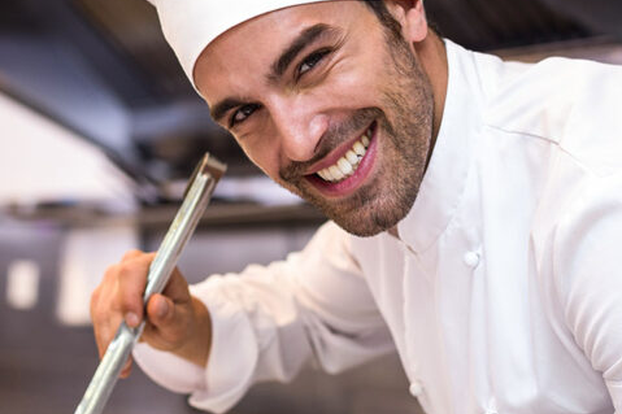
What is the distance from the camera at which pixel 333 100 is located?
3.71ft

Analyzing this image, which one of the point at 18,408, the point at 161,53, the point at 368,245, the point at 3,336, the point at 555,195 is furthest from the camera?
the point at 3,336

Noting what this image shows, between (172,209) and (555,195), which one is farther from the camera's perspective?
(172,209)

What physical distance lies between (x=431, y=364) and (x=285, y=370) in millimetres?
325

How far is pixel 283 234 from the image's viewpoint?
321 centimetres

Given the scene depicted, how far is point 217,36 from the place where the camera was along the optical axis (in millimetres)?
1154

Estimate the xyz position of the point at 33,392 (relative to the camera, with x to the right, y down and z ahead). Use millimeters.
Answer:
(-978, 653, 4191)

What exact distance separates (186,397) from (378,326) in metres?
1.93

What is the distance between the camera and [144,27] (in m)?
3.01

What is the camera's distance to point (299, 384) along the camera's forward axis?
3.14 meters

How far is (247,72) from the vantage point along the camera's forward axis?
3.74 feet

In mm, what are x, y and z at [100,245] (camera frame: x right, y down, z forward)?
(-700, 129, 3991)

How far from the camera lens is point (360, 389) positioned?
2.87m

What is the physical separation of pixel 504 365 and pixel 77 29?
2.21 m

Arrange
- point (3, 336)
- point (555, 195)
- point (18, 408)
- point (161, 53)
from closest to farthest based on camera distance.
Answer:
point (555, 195) < point (161, 53) < point (18, 408) < point (3, 336)

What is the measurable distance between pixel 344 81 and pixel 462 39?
52.2 inches

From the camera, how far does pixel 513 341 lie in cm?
118

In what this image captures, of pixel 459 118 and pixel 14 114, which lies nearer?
pixel 459 118

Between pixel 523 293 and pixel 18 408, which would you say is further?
pixel 18 408

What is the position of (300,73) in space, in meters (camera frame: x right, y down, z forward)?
(-0.01, -0.13, 1.14)

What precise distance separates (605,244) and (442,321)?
0.30m

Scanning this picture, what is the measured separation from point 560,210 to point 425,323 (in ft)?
1.03

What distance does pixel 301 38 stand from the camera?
1.13m
